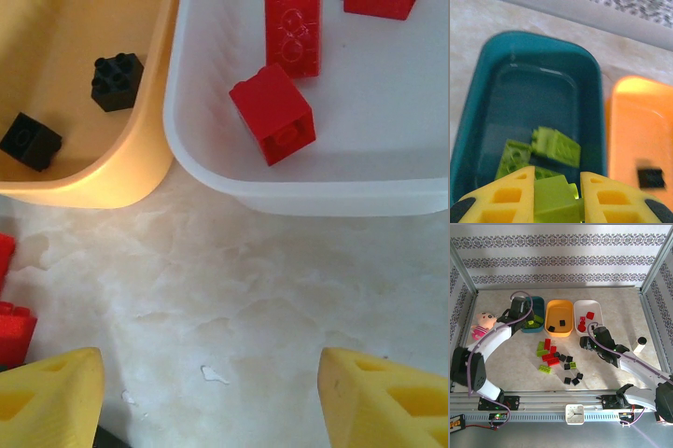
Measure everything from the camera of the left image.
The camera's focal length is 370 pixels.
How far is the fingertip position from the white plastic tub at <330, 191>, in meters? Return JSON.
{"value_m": 0.081}

